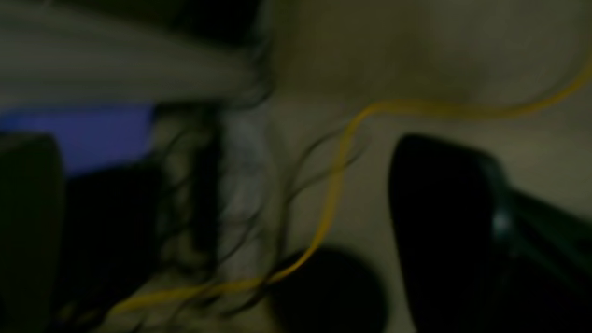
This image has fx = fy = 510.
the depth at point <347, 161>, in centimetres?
79.6 cm

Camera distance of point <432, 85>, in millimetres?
754 mm

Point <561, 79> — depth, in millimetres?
733 mm

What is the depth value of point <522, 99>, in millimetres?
742 mm

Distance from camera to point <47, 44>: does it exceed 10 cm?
yes

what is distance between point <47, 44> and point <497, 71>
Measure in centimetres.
63.1 cm

